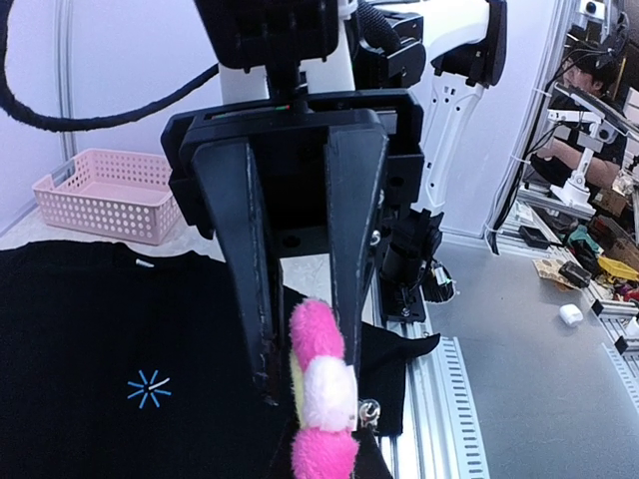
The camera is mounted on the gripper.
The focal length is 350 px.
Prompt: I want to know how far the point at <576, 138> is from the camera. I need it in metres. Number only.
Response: 0.611

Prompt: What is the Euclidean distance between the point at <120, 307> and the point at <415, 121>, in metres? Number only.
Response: 0.452

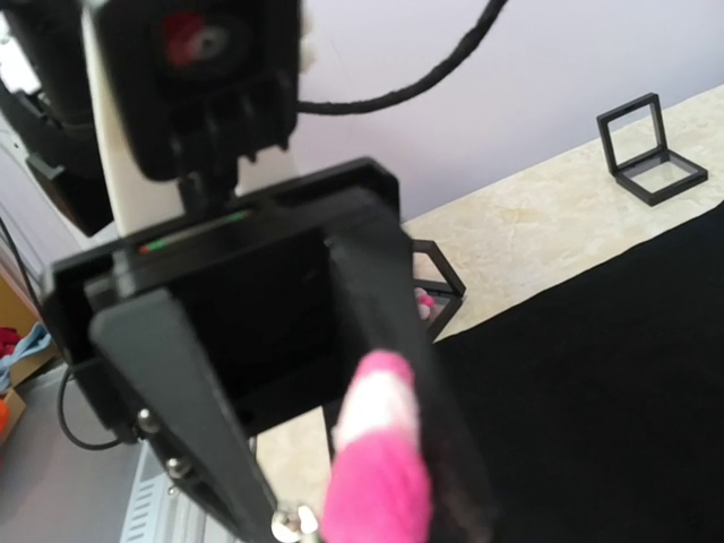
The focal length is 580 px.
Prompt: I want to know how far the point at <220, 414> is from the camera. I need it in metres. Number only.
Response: 0.118

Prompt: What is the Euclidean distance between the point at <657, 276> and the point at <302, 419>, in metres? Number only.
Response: 0.319

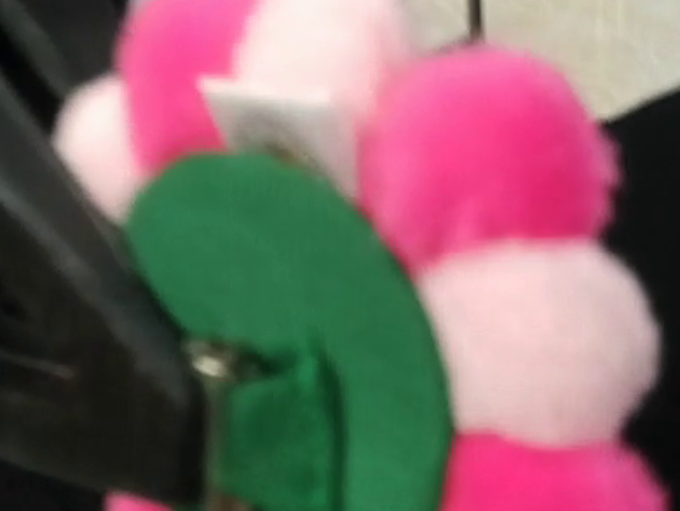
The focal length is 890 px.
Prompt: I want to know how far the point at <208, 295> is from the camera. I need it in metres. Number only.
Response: 0.073

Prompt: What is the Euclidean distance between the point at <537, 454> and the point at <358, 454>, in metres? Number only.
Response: 0.014

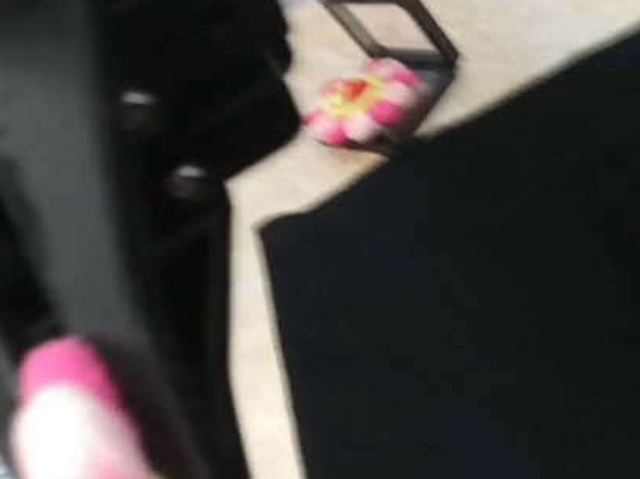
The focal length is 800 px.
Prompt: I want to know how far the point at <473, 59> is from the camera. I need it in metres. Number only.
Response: 0.488

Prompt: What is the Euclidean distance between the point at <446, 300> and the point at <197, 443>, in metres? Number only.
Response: 0.292

